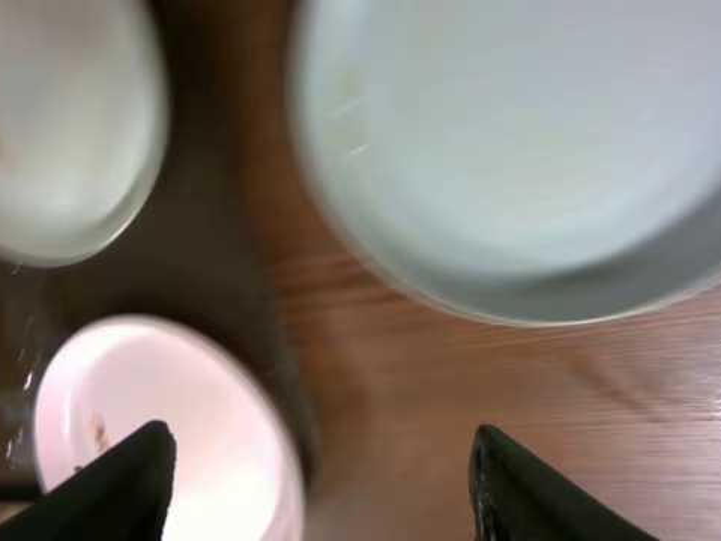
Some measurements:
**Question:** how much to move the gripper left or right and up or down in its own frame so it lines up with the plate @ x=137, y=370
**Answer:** The gripper should go 4.5 inches left and 4.4 inches down.

